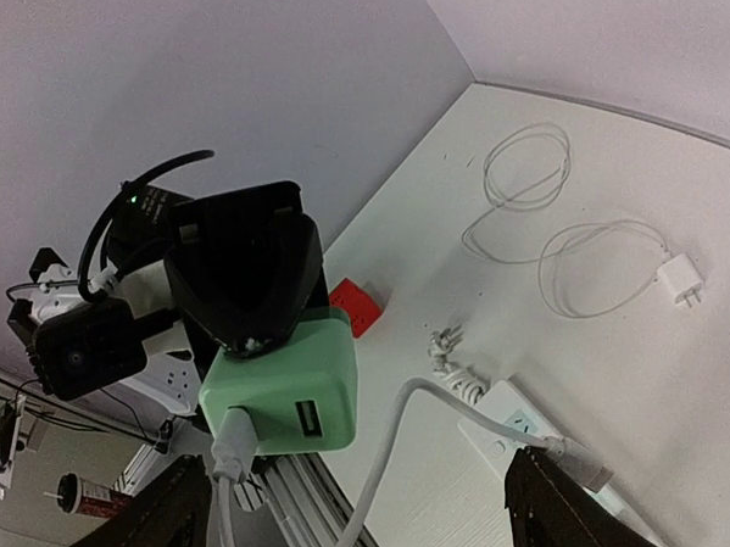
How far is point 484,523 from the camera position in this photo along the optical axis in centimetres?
40.2

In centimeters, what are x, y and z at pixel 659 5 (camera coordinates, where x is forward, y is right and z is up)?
(34.7, 35.9, 32.2)

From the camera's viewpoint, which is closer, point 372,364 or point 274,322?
point 274,322

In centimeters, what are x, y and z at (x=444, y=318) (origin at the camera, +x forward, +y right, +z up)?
(57.8, 11.1, -6.3)

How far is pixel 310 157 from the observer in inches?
28.60

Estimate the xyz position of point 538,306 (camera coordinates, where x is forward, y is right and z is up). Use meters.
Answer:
(0.499, 0.219, -0.042)

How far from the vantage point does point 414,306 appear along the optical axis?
2.040 feet

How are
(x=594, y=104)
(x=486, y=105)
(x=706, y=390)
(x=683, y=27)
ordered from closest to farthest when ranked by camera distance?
(x=706, y=390), (x=683, y=27), (x=594, y=104), (x=486, y=105)

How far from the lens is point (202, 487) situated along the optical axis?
9.0 cm

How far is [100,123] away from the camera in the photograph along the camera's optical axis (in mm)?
517

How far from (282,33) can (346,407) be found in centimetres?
66.9

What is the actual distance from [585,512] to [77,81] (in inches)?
27.48

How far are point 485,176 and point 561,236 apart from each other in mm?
189

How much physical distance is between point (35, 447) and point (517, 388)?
0.879 m

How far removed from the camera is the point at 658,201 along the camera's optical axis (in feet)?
1.477

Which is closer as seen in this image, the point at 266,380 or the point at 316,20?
the point at 266,380

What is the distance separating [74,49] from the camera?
17.59 inches

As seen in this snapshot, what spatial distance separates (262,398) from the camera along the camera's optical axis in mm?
101

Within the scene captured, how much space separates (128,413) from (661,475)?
91.5cm

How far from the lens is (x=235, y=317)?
120 mm

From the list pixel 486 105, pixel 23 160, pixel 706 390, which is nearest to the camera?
pixel 706 390

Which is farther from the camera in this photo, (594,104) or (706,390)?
(594,104)

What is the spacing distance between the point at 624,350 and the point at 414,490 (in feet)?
0.986
